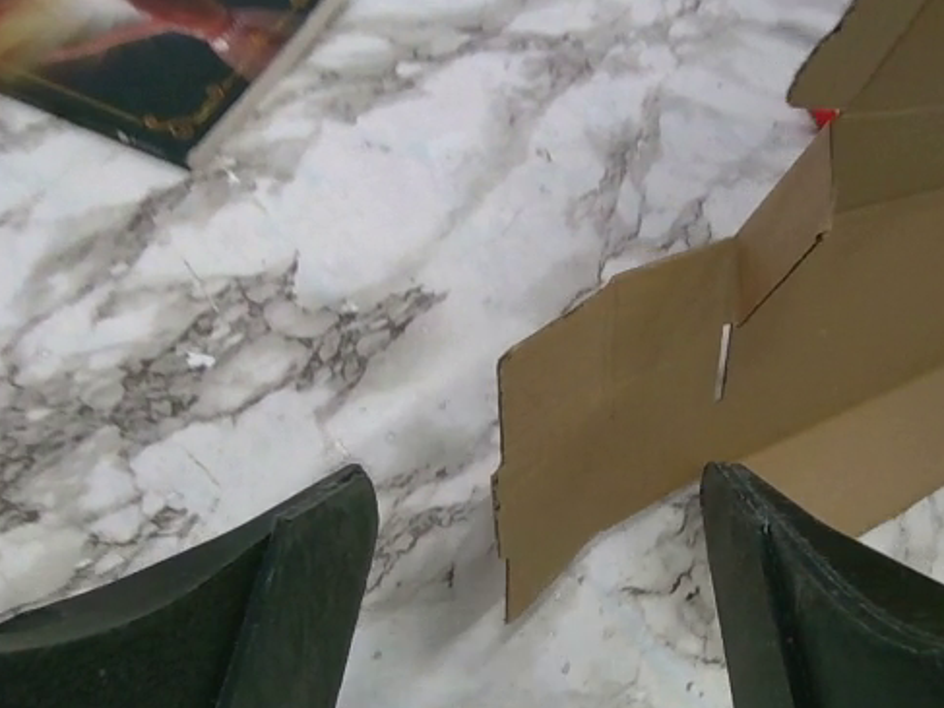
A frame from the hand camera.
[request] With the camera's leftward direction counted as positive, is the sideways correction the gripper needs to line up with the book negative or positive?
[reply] positive
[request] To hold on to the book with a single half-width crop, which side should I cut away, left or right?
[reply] right
